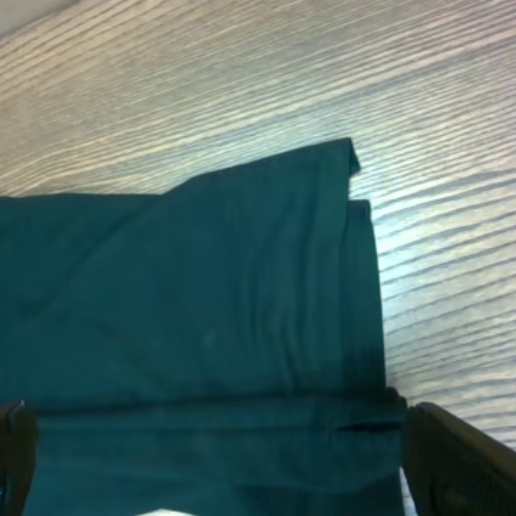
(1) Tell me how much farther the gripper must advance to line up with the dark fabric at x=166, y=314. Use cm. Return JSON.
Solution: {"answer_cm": 22.4}
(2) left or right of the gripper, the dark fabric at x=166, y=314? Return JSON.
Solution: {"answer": "left"}
